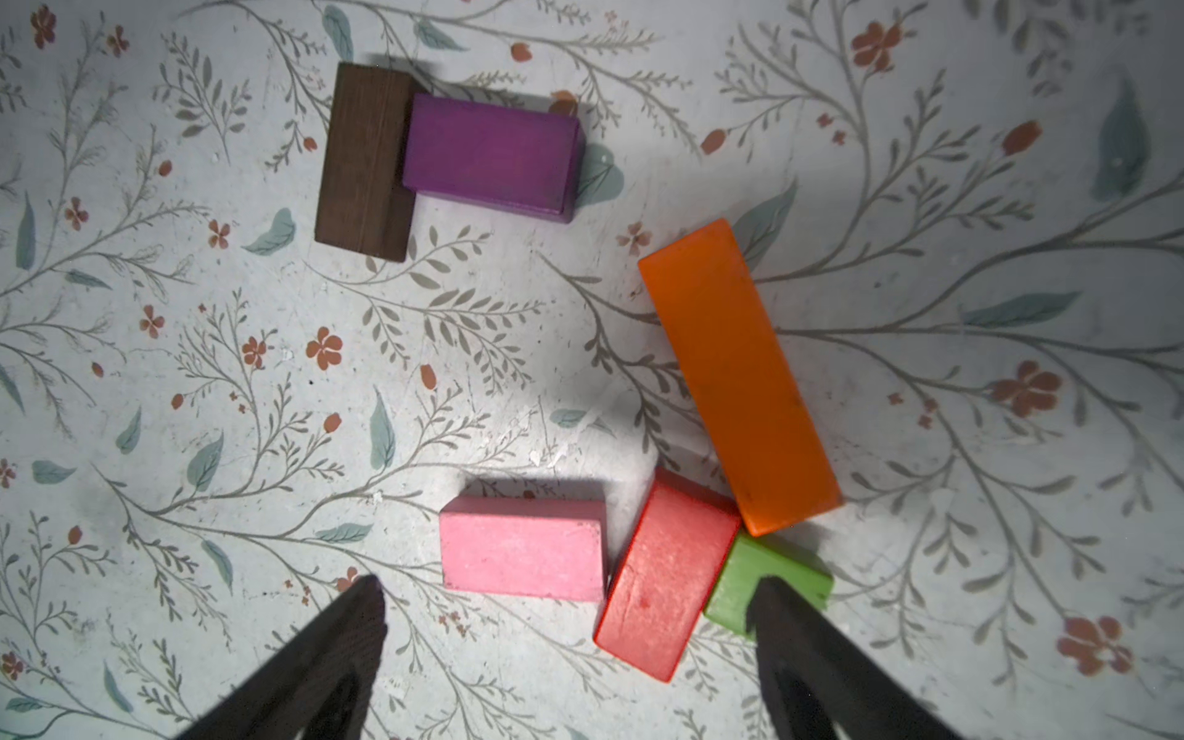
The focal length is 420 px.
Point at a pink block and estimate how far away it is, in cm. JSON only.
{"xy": [515, 546], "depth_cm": 14.7}
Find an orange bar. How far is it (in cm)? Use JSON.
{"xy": [697, 275], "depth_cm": 12.8}
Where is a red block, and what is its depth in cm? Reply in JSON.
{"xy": [688, 525], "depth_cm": 13.4}
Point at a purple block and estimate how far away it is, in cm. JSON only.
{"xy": [487, 155], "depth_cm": 13.8}
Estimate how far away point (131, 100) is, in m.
0.183
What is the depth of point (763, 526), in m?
0.129
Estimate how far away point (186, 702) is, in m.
0.206
